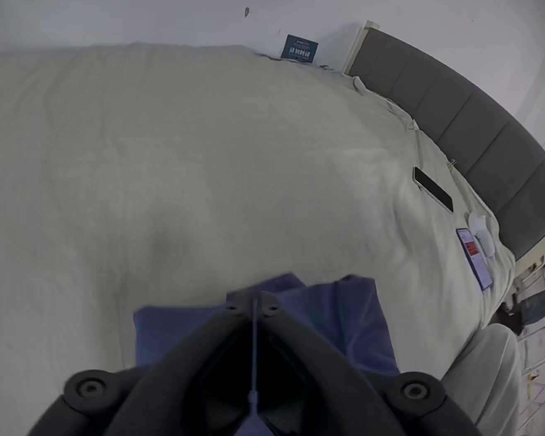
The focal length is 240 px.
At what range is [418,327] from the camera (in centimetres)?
28.2

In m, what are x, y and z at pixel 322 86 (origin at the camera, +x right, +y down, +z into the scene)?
(0.181, -0.446, 0.712)

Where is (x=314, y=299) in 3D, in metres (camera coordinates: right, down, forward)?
(0.044, 0.085, 0.235)

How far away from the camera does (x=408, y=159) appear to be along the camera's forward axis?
560 mm

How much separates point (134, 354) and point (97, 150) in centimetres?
27.7

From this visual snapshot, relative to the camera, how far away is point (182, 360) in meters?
0.061

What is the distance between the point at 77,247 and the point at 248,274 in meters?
0.192

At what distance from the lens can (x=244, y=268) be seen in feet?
0.846

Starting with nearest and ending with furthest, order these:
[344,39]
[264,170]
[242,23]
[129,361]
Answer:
[129,361] → [264,170] → [242,23] → [344,39]

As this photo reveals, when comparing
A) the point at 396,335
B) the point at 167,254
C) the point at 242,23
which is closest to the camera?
the point at 167,254

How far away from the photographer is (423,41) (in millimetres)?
1018

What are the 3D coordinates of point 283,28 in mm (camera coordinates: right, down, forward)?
(66, -854, 831)

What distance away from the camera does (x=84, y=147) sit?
0.261 metres

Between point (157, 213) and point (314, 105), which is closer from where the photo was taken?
point (157, 213)

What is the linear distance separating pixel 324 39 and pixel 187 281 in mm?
1229

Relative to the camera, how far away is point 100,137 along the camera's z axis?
283mm

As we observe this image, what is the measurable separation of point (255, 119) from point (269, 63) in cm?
49.8

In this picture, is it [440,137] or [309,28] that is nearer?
[440,137]

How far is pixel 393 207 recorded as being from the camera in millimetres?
420

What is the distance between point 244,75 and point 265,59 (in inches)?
11.56

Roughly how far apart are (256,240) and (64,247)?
8.81 inches

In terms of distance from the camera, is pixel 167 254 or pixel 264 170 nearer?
pixel 167 254

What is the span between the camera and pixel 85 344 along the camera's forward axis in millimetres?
147
